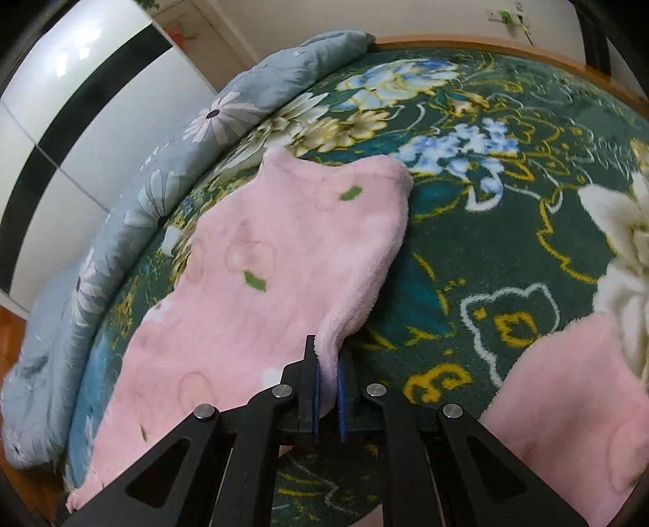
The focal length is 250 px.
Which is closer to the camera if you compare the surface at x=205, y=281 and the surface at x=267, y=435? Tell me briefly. The surface at x=267, y=435, it seems.
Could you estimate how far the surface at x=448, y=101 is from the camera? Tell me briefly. About 17.9 centimetres.
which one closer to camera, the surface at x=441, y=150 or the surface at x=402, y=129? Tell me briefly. The surface at x=441, y=150 is closest.
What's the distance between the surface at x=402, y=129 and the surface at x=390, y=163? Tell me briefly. It comes to 9.4 centimetres.
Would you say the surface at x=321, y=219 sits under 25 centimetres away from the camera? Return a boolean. true
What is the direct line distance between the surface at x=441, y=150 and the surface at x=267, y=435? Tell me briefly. 20.3 centimetres
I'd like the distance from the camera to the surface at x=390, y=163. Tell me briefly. Around 13.4 centimetres.
